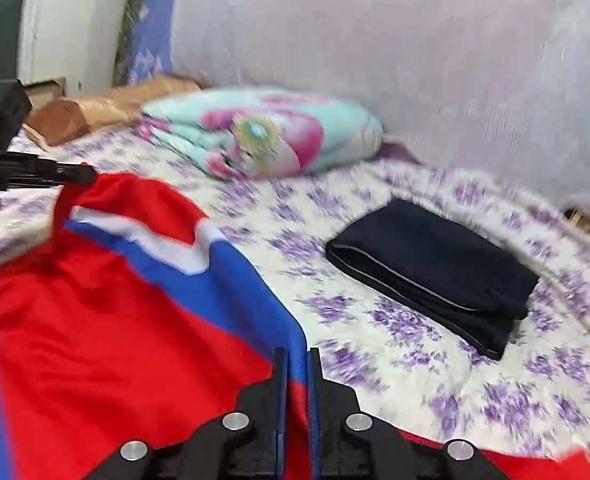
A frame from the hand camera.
What is the depth value of point (334, 269) (inches)? Round it. Say it as you would aloud. -> fourteen inches
In the actual world, point (92, 76) is how far from point (55, 435) (inches)? Round it. Say it as you would aloud. -> seventy-two inches
If I'm looking through this camera, how far away is point (338, 4) (inches)? Round it. Say it as you would aloud. -> twenty-seven inches
Guess how far point (55, 435) is from the lens. Give it in inches. Round it. Say it as you would aloud. -> five inches
Which one's nearer, point (229, 432) or point (92, 76)? -> point (229, 432)
